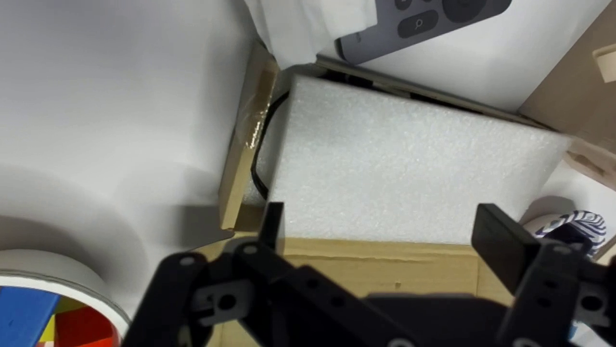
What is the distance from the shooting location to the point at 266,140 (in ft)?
0.775

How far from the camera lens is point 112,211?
0.257 meters

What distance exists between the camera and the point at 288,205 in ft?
0.798

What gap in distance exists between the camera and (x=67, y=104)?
0.703 ft

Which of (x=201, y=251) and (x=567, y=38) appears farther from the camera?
(x=567, y=38)

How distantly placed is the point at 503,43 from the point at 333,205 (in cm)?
19.5

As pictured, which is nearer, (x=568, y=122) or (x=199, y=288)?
(x=199, y=288)

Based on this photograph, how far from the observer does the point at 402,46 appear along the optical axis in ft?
0.844

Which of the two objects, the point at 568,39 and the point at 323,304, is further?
the point at 568,39

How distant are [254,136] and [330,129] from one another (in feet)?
0.159

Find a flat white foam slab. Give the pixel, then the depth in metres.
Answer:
(409, 159), 0.251 metres

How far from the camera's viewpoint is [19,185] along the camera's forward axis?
0.751 ft

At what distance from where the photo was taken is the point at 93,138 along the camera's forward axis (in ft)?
0.750

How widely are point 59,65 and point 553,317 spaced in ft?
0.827

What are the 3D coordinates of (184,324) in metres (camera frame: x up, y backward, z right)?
(-0.036, -0.084, -0.030)

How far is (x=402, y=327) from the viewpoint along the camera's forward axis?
75 millimetres

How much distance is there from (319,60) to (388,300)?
0.601ft

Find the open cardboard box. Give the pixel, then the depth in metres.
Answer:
(236, 188), 0.232 metres

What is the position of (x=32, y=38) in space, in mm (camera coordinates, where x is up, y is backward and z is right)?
(74, -193, -152)
